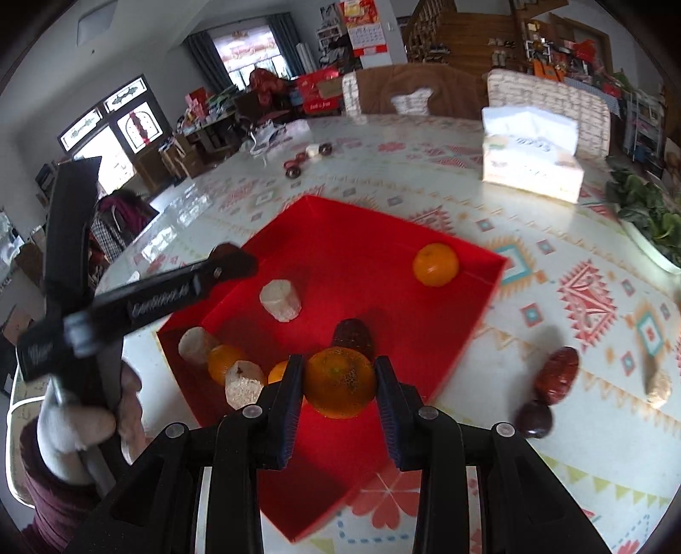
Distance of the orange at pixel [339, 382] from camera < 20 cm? yes
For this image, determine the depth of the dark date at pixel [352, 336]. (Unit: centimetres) 17.5 cm
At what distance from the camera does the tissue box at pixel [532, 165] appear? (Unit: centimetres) 21.9 cm
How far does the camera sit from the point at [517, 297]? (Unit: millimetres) 180 mm
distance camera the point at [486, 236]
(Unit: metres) 0.229 m
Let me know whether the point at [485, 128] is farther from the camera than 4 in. yes
